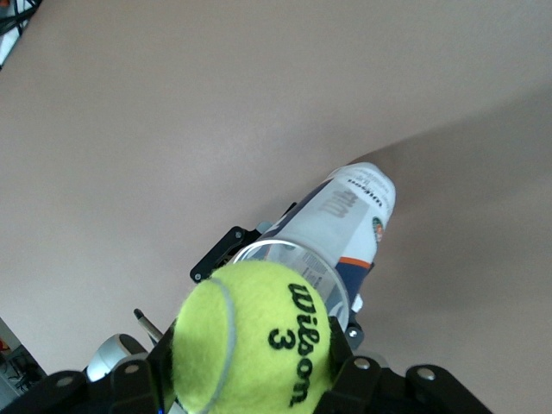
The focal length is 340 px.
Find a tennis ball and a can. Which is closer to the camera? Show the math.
Tennis ball: at (252, 340), depth ~ 11.1 cm
Can: at (326, 237), depth ~ 20.3 cm
Depths: 11.1 < 20.3
Answer: tennis ball
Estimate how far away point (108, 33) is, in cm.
43.3
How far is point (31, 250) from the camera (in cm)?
77.0
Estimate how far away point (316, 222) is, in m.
0.21
